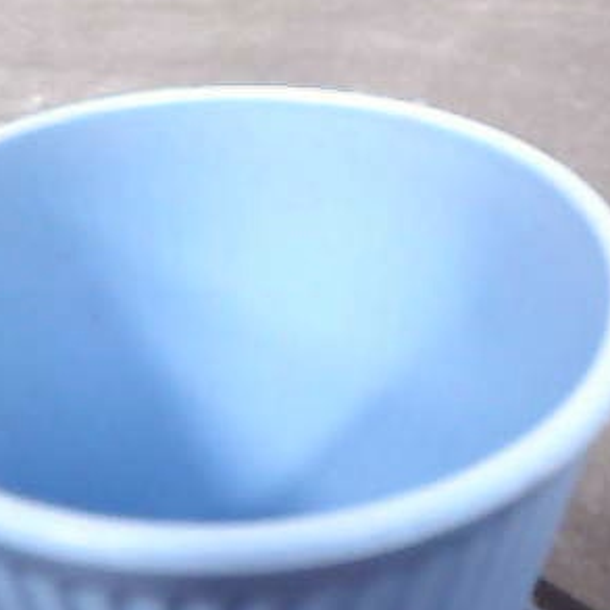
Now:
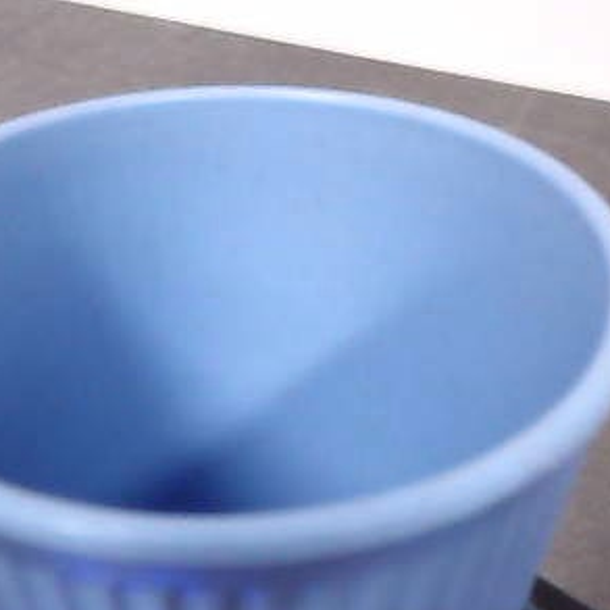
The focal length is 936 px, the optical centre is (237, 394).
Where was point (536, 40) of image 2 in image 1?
out of view
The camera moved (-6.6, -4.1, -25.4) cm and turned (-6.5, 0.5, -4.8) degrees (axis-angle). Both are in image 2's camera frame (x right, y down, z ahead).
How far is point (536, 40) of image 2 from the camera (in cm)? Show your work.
Match in image 1: out of view, so can't triangulate
Depth ≈ 73.5 cm
